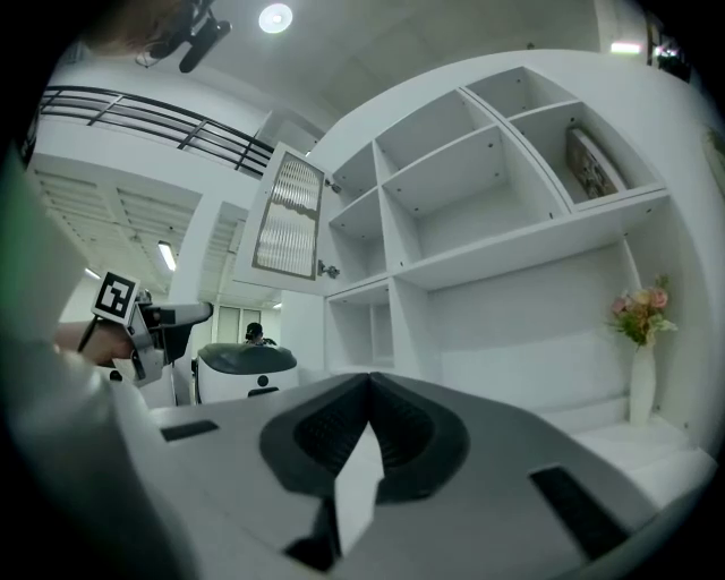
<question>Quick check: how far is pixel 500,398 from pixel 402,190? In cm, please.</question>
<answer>It's about 73.4 centimetres.</answer>
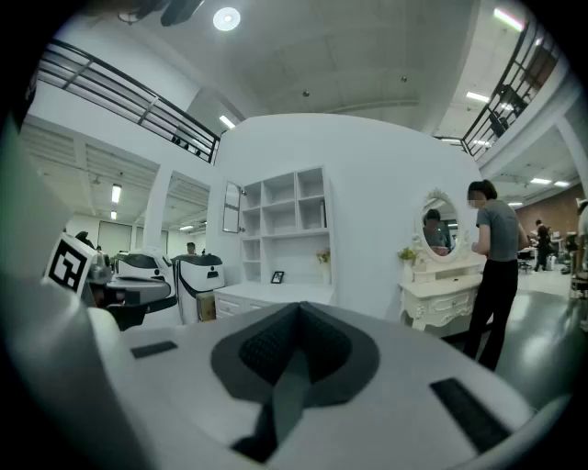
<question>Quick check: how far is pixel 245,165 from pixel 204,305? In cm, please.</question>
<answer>It's about 198.0 centimetres.</answer>
